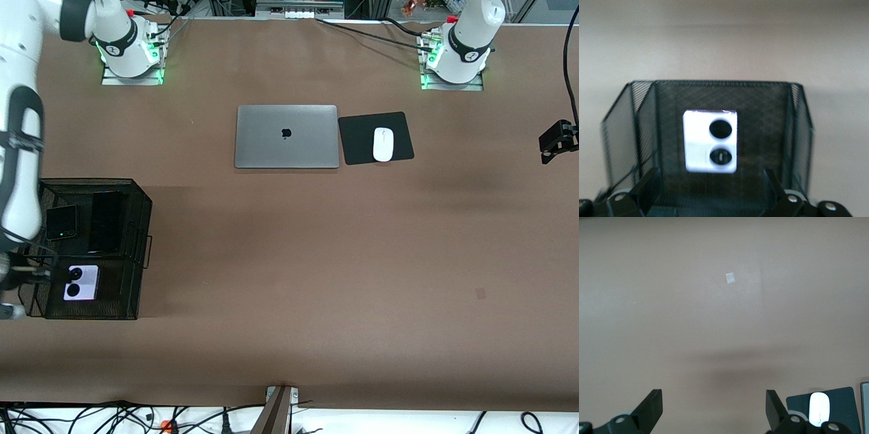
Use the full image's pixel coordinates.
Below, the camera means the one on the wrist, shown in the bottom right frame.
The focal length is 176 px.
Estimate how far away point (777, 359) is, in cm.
55.4
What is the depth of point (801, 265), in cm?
52.3
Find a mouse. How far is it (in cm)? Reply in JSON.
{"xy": [818, 408], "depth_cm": 53.8}
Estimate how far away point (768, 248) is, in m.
0.527
